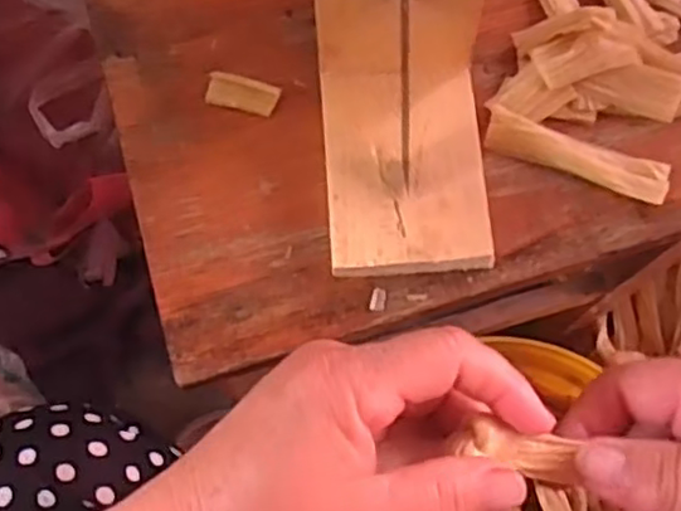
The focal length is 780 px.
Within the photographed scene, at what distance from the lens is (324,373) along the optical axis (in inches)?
9.20

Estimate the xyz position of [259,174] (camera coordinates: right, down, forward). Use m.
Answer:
(-0.040, -0.041, 0.394)

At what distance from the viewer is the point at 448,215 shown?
0.368 m

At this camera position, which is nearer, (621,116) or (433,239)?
(433,239)

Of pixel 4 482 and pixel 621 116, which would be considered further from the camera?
pixel 621 116

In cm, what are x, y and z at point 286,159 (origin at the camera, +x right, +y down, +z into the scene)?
(-2.7, -4.9, 39.6)

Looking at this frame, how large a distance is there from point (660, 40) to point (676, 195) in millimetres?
91

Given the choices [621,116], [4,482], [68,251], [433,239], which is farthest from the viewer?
[68,251]

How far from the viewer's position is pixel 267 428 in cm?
22.9

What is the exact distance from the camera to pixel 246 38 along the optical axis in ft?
1.368

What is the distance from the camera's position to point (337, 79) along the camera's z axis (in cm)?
39.2

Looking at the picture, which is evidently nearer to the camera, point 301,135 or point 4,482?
point 4,482

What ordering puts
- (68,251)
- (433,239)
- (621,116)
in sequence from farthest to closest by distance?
(68,251)
(621,116)
(433,239)

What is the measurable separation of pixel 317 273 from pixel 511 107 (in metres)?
0.130

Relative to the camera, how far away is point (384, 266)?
0.361m

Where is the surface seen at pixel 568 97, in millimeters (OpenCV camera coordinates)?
(116, -81, 396)

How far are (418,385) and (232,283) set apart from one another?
0.524 ft

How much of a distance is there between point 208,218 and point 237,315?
0.051 meters

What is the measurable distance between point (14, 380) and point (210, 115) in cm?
33.5

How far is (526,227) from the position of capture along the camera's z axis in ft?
1.252

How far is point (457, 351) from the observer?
0.242 m

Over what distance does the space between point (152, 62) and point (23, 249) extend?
34.8cm

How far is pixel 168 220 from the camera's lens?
38.5 cm
